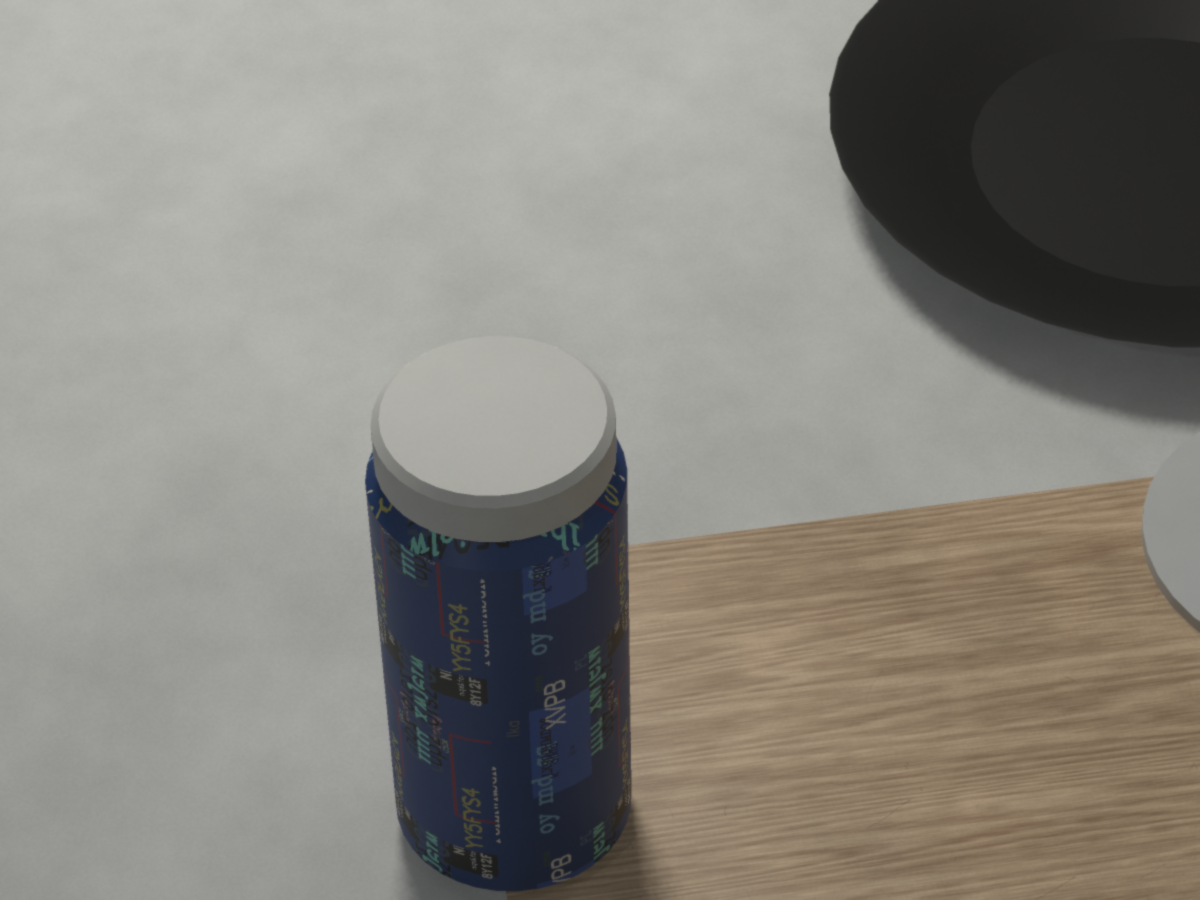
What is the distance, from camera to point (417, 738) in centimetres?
78.7

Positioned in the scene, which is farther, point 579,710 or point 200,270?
point 200,270

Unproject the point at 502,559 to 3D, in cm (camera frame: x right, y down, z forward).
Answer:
(-2.2, 2.5, 73.2)

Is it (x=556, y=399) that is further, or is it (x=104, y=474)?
(x=104, y=474)

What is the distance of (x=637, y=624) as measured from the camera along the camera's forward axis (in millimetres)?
888

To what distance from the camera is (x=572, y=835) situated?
2.648 feet

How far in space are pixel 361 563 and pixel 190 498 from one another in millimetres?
57

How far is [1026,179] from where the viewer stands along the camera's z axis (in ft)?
3.329

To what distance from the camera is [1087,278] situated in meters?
0.978

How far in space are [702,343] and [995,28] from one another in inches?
6.77

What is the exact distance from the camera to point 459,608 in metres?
0.742

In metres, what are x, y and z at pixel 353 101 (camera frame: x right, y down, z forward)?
(-0.081, -0.114, 1.054)

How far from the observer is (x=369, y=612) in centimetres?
89.4

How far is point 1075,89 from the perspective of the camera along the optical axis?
3.432 ft

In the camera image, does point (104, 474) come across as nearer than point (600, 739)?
No

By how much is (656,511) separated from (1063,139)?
0.680ft

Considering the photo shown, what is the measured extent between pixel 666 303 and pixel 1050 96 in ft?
0.515

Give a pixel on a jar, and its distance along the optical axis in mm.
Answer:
(503, 610), 741 mm
